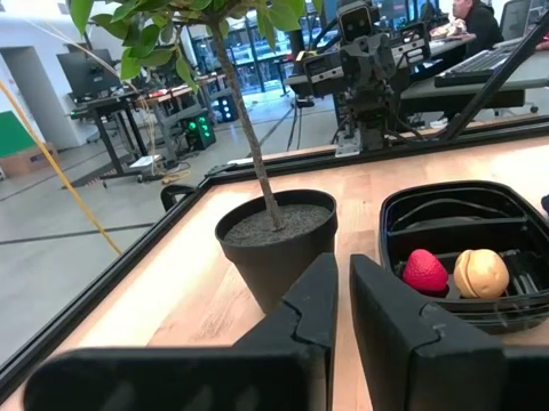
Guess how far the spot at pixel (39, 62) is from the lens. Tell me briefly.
Estimated at 19 feet.
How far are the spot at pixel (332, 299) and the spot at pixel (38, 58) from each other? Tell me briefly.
Around 23 feet, point to point.
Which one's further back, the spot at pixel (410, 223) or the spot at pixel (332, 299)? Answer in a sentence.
The spot at pixel (410, 223) is deeper.
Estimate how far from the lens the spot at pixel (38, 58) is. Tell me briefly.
Close to 19 feet.
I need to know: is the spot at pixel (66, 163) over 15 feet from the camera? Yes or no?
Yes
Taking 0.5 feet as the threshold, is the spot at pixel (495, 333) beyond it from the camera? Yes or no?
Yes
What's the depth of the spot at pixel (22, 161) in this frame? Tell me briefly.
20 feet from the camera.
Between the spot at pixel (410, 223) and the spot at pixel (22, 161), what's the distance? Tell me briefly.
Around 23 feet, point to point.
